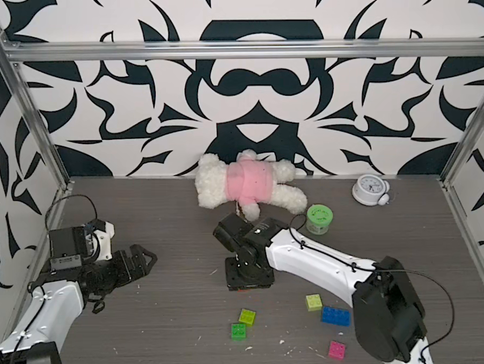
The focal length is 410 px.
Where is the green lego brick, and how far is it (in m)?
(239, 329), 0.909 m
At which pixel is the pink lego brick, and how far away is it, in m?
(338, 350), 0.880 m
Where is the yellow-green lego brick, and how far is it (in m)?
(314, 301), 0.956 m
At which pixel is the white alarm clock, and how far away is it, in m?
(370, 188), 1.163 m
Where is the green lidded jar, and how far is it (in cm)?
(320, 217), 107.7 cm
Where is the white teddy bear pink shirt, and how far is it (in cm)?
(249, 181), 109.9 cm
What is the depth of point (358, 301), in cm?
54.8
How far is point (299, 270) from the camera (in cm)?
65.7
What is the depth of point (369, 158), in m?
1.24
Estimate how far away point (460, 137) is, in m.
1.16
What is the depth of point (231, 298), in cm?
97.8
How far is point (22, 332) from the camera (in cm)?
48.4
